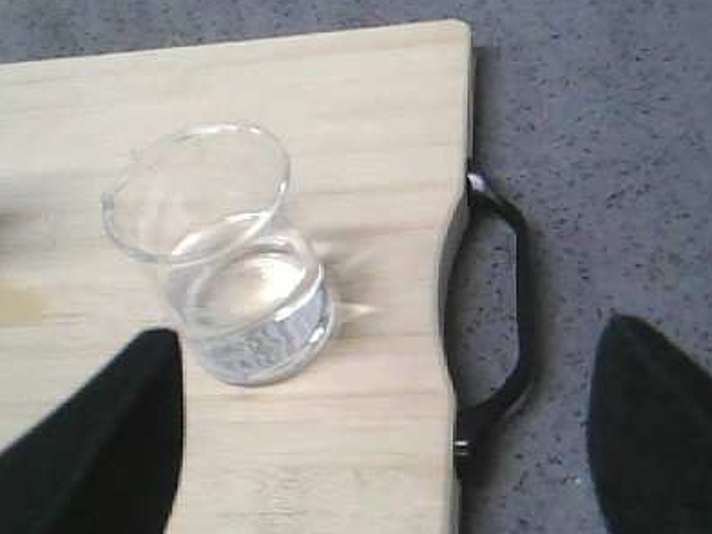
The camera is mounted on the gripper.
The Euclidean distance from the gripper fingertips to the black handle @ column 526, row 305 is 153 mm.
